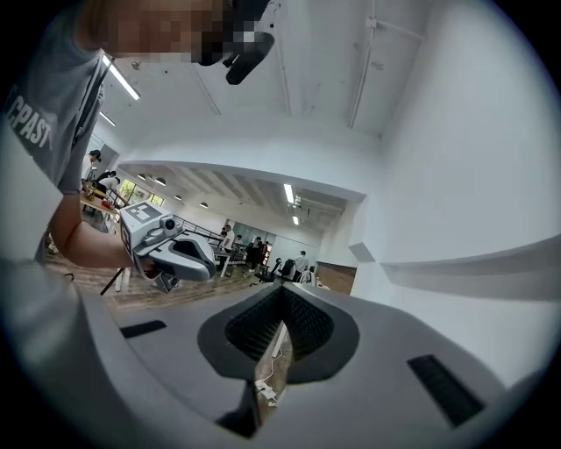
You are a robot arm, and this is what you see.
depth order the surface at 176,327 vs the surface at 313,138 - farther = The surface at 313,138.
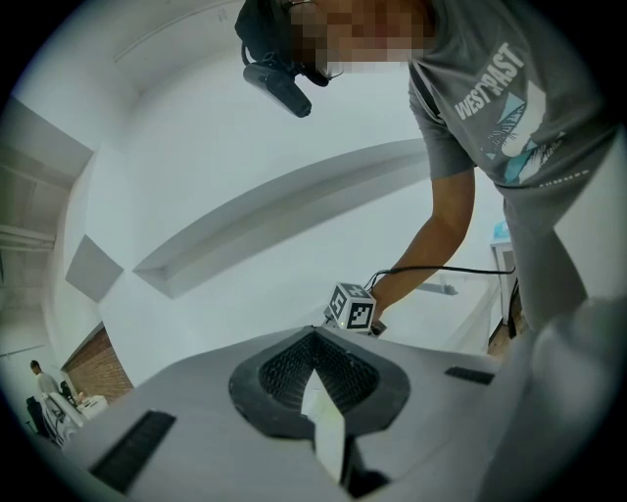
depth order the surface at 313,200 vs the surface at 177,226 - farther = The surface at 313,200.
